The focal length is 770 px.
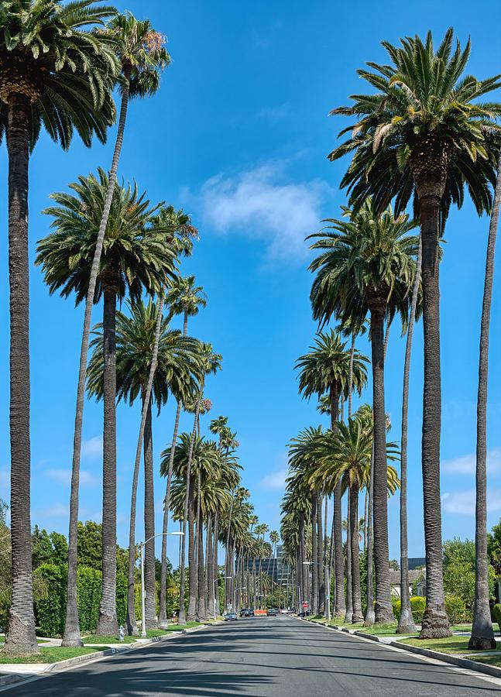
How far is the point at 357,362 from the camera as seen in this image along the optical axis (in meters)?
63.5

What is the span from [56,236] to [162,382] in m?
16.5

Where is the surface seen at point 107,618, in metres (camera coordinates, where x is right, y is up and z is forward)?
(-6.47, -12.19, 34.97)

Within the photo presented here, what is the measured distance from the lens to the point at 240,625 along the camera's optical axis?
6606 centimetres

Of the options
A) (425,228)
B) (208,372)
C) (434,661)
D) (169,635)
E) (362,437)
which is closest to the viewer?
(434,661)

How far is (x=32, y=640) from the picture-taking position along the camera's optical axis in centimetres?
2284

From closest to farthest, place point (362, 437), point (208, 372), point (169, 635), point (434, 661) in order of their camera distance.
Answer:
point (434, 661) < point (169, 635) < point (362, 437) < point (208, 372)

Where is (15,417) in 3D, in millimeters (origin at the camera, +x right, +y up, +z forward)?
(-7294, -2147, 23984)

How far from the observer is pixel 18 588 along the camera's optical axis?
2289cm

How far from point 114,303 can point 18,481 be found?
16.4 m

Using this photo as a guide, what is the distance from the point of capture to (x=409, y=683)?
1491 cm

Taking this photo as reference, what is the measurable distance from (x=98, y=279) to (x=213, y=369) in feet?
133

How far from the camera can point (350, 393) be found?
188 feet

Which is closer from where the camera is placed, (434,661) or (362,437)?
(434,661)

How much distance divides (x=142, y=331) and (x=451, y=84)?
993 inches

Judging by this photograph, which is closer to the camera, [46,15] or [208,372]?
[46,15]

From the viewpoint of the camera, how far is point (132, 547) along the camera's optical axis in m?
42.7

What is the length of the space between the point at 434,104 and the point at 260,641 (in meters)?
23.1

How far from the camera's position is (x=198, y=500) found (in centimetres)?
7025

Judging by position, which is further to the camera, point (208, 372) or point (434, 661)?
point (208, 372)

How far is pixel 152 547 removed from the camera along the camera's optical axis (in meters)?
48.8

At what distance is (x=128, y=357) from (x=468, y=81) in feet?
86.4

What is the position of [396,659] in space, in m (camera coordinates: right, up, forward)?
(4.06, -8.68, 21.61)
